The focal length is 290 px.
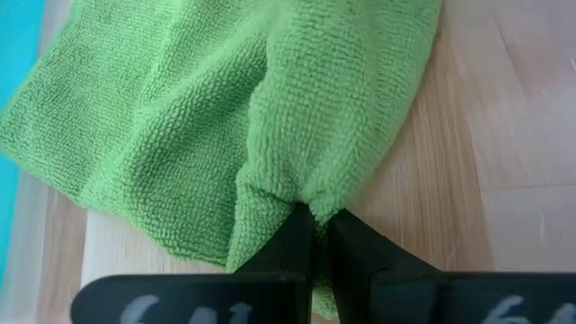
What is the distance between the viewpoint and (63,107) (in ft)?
0.409

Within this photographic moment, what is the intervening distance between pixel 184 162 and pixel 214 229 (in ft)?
0.089

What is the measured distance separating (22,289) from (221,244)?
9.1 centimetres

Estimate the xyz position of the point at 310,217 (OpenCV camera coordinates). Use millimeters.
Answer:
(6, 16, 90)

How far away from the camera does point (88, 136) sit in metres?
0.123

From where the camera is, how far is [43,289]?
11.9cm

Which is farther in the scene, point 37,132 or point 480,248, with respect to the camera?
point 37,132

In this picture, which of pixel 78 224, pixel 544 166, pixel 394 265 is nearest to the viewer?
pixel 394 265

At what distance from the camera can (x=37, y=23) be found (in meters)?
0.135

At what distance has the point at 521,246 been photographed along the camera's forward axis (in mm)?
83

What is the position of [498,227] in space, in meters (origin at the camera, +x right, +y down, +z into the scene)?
(0.062, 0.018, 0.085)

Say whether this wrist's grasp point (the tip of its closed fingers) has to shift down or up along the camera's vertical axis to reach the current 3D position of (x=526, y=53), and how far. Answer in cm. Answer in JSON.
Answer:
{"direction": "up", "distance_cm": 5.4}

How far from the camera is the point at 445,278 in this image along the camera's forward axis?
3.4 cm

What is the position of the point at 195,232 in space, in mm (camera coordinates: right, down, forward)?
(-34, 24, 105)

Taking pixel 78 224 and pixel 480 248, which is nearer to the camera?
pixel 480 248

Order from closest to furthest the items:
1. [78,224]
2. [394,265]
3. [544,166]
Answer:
[394,265]
[544,166]
[78,224]

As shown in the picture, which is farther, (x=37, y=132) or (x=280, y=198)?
(x=37, y=132)

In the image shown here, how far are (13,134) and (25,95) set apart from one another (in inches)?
0.68

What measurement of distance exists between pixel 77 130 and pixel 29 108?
0.076ft

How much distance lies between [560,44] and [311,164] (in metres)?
0.083

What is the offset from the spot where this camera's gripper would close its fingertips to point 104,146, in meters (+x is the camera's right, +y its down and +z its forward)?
(-0.088, -0.027, 0.012)

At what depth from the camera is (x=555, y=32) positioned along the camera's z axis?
0.088 metres

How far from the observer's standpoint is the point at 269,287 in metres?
0.035

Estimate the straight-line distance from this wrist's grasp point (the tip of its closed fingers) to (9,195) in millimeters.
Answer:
135

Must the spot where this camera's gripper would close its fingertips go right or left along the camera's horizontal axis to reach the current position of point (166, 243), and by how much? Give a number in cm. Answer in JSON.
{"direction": "left", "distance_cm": 5.4}

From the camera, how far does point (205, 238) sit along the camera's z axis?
0.105 m
